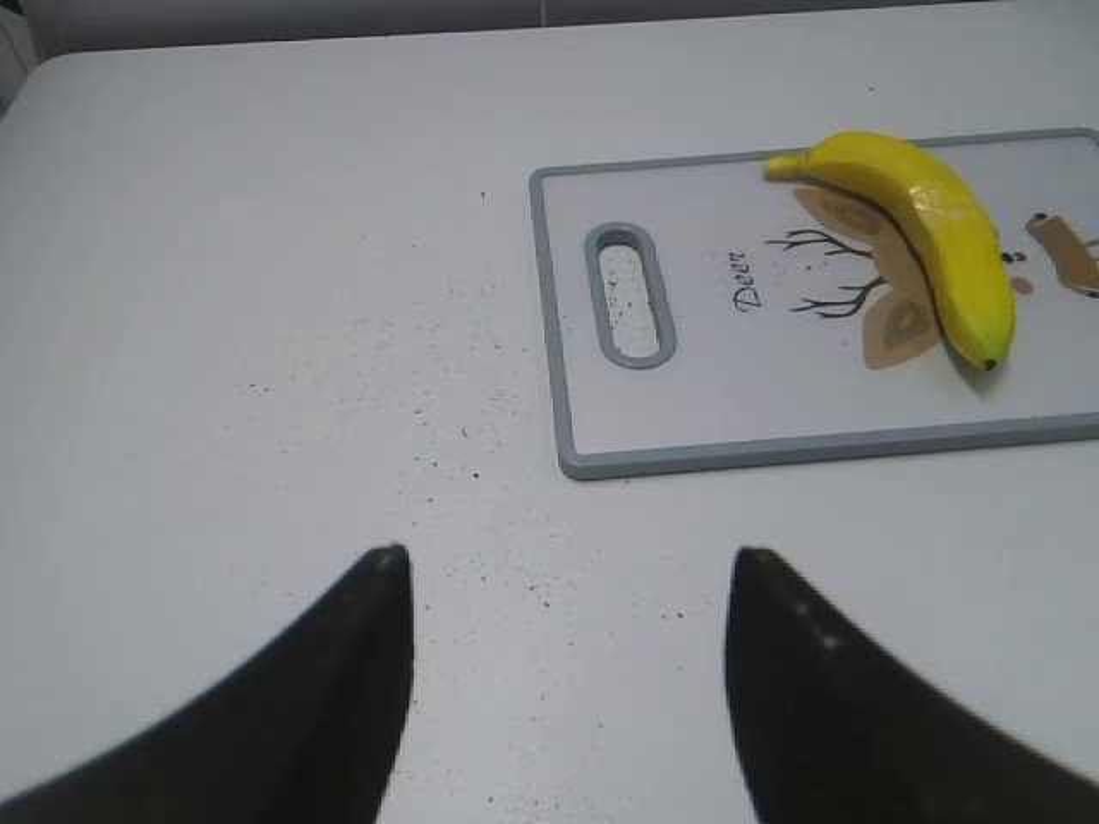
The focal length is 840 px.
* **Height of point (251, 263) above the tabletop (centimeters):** 0.0
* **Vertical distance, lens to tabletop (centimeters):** 33.5
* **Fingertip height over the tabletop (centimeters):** 22.1
